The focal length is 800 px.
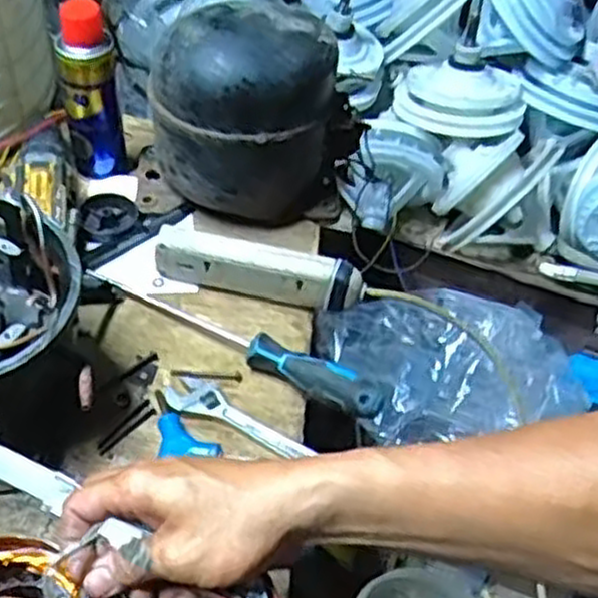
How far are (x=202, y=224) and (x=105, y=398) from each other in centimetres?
21.9

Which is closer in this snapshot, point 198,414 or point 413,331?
point 198,414

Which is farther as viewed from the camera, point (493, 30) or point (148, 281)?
point (493, 30)

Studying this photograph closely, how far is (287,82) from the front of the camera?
2.089 feet

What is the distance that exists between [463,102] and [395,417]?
37.0cm

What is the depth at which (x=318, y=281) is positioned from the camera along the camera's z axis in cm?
66.1

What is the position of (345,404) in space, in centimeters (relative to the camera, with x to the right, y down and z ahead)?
(3.4, 7.9, 60.0)

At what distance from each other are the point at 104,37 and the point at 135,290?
21.9cm

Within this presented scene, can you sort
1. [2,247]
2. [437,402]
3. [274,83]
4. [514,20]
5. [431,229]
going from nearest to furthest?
1. [2,247]
2. [274,83]
3. [437,402]
4. [514,20]
5. [431,229]

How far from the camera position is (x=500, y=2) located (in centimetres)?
89.1

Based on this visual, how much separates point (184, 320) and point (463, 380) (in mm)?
273

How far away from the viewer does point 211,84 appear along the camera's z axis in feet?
2.066

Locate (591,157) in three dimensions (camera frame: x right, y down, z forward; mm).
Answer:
(332, -160, 948)

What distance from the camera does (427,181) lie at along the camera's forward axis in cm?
93.8

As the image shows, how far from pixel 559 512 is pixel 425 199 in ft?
2.084

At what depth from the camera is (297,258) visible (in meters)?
0.662

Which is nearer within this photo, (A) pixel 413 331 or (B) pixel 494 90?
(A) pixel 413 331

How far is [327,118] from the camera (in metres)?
0.693

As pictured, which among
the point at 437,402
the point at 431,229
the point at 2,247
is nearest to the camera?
the point at 2,247

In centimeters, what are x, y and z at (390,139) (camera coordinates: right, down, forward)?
(10.1, -17.8, 91.3)

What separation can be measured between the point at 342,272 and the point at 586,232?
1.158ft

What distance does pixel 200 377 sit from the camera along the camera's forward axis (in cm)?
63.1

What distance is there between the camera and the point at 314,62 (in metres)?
0.651
